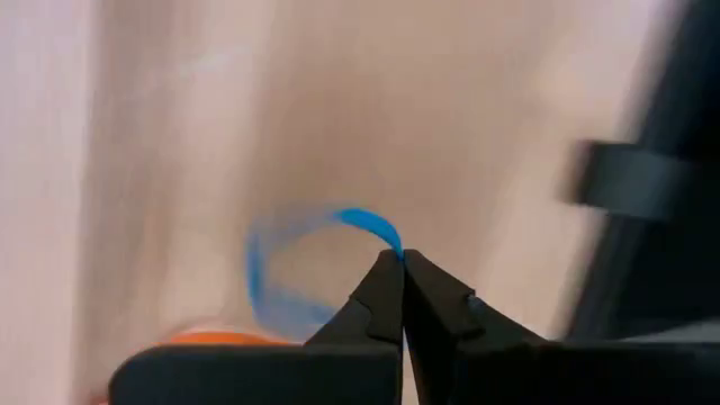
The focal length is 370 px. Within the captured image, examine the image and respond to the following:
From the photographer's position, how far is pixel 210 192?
11.9 cm

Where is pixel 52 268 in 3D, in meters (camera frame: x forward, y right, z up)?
(0.115, -0.099, -0.020)

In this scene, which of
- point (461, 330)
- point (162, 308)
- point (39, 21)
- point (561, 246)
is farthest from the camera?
point (561, 246)

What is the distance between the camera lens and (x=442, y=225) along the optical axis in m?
0.137

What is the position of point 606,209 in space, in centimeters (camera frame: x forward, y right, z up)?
(14.0, 9.4, -0.1)

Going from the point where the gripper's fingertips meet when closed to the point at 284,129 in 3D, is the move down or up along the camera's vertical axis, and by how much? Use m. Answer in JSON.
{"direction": "up", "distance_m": 0.044}

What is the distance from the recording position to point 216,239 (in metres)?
0.122

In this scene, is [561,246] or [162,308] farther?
[561,246]

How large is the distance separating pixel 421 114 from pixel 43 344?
148 mm

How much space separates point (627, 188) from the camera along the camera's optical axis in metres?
0.138

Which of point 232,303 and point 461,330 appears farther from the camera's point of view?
point 232,303

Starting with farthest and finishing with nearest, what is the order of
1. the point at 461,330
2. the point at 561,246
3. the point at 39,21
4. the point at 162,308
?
the point at 561,246 → the point at 162,308 → the point at 39,21 → the point at 461,330

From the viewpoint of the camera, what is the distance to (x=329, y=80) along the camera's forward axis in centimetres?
11.8

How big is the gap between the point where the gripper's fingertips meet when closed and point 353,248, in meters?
0.027

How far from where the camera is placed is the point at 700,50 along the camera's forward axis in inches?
5.57

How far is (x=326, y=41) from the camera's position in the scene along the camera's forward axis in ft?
0.377

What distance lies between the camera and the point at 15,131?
0.104 meters

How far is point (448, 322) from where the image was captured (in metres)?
0.063

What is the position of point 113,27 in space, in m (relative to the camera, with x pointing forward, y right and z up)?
(0.103, -0.072, 0.051)

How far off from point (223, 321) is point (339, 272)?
0.146 feet

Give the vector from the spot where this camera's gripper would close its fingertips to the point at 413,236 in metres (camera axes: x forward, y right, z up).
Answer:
(0.026, 0.009, 0.008)

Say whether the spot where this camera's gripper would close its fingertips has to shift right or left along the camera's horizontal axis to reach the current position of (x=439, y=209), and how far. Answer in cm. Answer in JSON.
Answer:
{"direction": "right", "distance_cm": 1.8}

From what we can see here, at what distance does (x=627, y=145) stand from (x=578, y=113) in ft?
0.084

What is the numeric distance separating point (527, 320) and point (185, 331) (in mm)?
135

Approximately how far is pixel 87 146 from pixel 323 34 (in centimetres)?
8.0

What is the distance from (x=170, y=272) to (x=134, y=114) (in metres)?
0.052

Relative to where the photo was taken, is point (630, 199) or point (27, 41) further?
point (630, 199)
